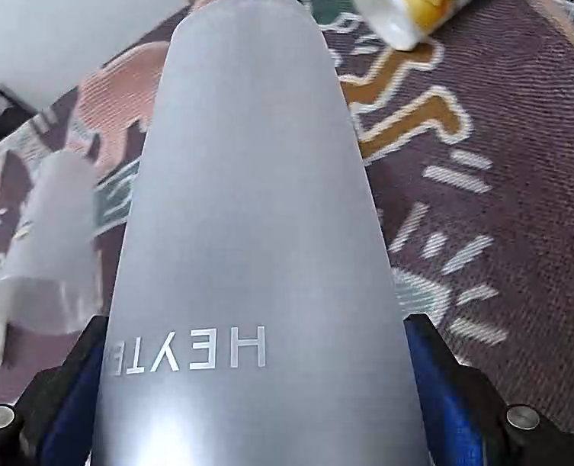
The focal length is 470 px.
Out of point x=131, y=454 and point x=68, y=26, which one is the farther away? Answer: point x=68, y=26
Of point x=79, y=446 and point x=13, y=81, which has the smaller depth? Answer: point x=79, y=446
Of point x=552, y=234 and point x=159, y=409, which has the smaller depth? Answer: point x=159, y=409
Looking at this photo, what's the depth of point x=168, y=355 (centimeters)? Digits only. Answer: 8.5
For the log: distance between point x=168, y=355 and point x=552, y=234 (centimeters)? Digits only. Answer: 21.6
